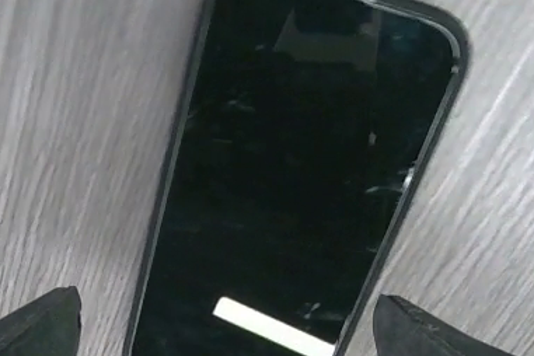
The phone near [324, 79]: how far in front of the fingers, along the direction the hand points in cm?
Approximately 5.4cm

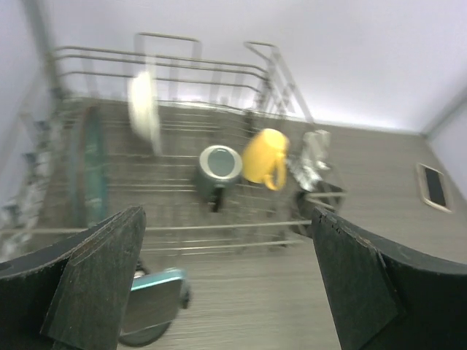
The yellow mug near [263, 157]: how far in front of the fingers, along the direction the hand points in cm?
Approximately 32.0cm

